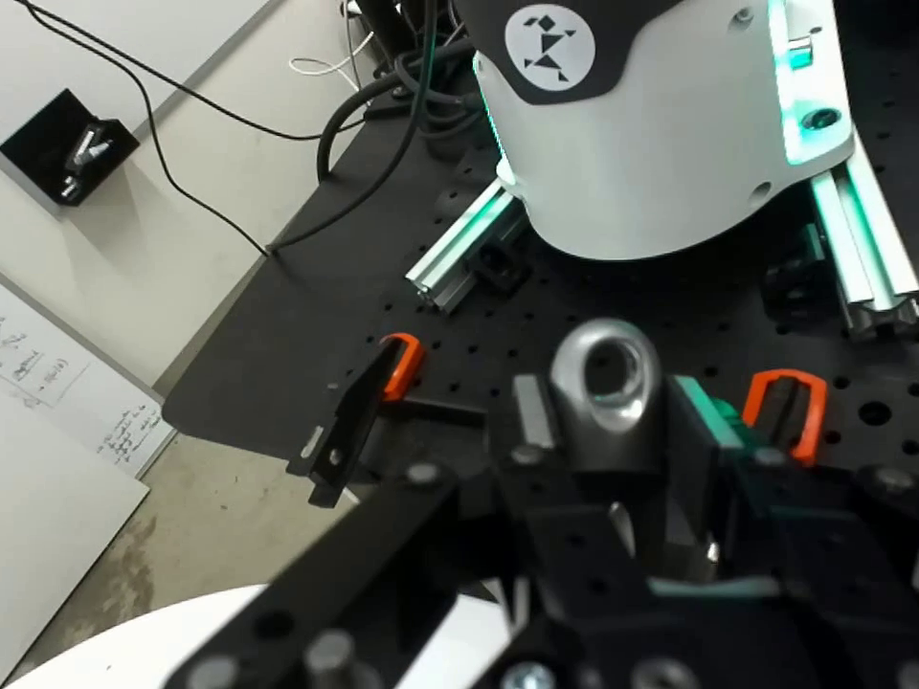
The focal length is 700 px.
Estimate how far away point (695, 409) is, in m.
0.15
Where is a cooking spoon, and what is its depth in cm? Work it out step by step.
Location: (617, 451)
Endpoints: (607, 318), (607, 472)
Apparent size = 472 - 318 = 154 px
Actual size ≈ 3.7 cm
Distance = focal length * actual size / apparent size = 700 * 3.7 / 154 = 16.8 cm
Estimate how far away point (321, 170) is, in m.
0.60
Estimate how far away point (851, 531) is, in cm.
10.0
